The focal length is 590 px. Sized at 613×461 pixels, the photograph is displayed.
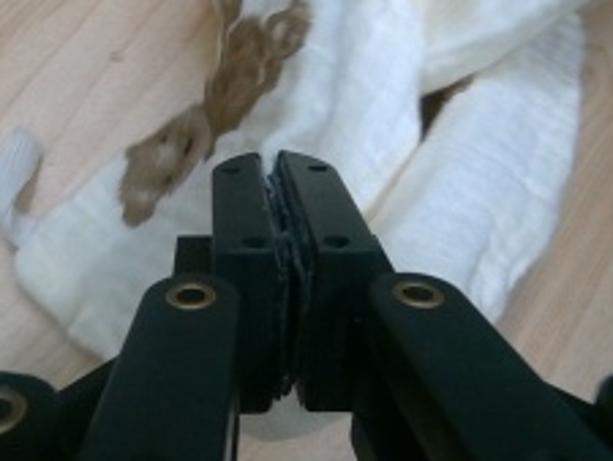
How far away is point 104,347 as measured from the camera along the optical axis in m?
0.132

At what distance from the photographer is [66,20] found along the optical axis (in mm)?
172

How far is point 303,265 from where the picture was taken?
86mm

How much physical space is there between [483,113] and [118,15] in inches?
4.47

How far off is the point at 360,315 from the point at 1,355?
9.5 centimetres

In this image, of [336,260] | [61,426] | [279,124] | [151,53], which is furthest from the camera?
[151,53]

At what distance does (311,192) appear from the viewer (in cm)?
9.6

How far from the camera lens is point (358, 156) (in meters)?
0.138

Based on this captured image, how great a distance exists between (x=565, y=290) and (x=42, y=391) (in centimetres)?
15.8

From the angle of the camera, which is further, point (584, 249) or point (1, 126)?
point (584, 249)

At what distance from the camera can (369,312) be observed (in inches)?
3.00

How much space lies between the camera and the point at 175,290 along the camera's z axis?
74 millimetres

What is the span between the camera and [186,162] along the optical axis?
0.151 meters

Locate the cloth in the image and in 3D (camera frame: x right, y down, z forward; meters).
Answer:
(412,91), at (0.026, -0.035, 0.153)

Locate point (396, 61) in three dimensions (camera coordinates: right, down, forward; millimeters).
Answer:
(22, -44, 155)

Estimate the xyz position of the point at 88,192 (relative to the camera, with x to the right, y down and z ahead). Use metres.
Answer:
(-0.058, -0.010, 0.150)

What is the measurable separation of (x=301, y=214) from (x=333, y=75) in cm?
6.3

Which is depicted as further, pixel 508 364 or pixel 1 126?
pixel 1 126
